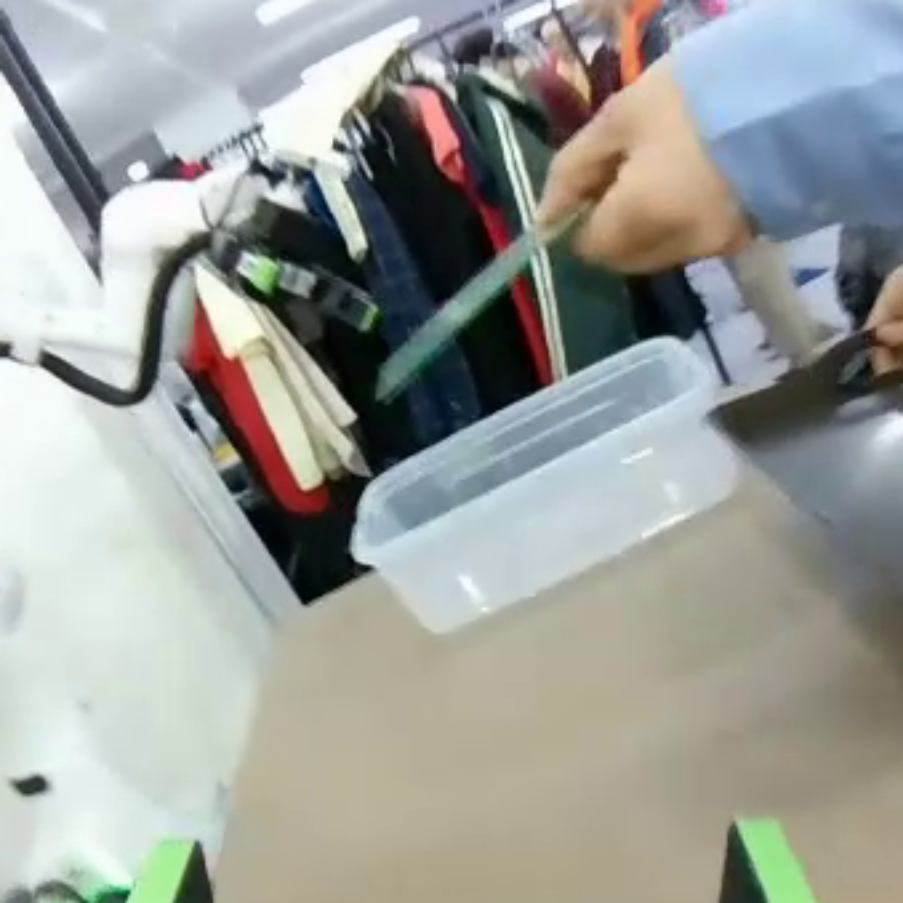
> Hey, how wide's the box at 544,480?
29.0 centimetres
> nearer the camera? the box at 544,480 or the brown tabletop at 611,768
The brown tabletop
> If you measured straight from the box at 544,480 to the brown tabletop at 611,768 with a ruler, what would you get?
25.4 centimetres
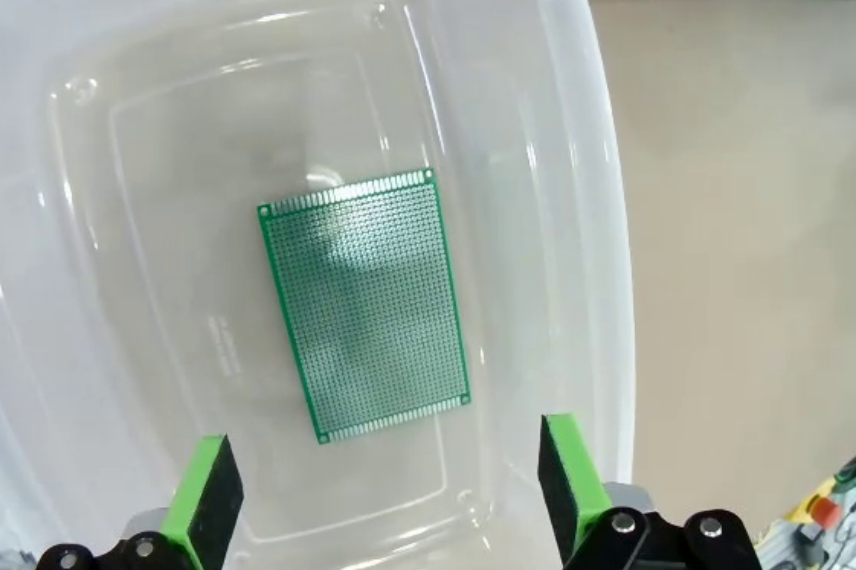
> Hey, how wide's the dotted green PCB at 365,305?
8.0 centimetres
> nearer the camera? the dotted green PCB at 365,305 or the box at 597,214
The box
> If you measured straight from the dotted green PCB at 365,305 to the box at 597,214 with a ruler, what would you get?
12.2 centimetres
